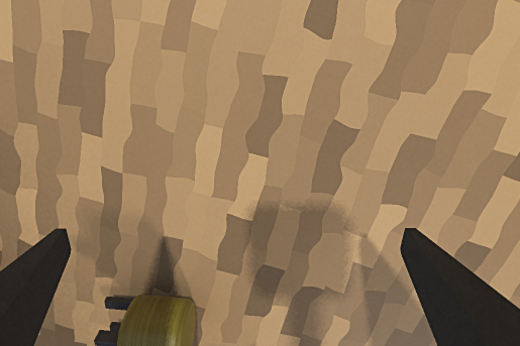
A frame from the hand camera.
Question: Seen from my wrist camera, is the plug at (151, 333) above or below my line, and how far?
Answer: 4.8in down.

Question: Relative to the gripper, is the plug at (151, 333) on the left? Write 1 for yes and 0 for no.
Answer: 1

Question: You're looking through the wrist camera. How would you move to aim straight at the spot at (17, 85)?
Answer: 4.6in to the left; 0.3in up.

